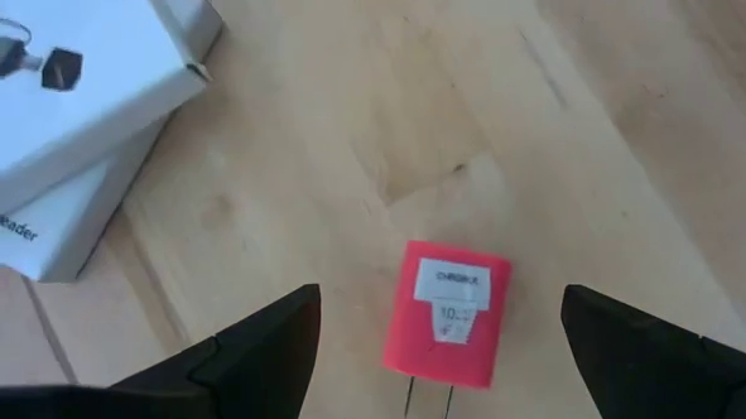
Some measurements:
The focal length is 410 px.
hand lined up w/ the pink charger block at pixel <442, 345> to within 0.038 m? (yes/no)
yes

